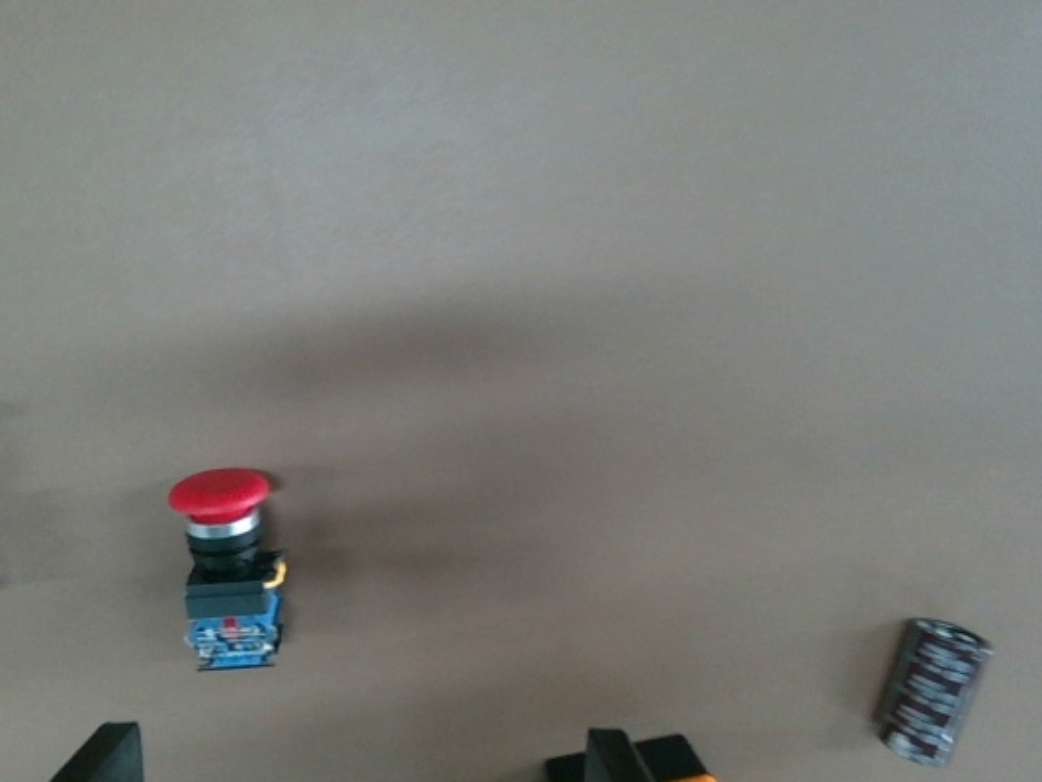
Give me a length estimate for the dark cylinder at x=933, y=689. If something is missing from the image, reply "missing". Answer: The span of the dark cylinder at x=933, y=689 along its longest direction is 6.6 centimeters.
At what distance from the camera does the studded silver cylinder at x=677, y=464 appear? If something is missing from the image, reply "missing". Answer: missing
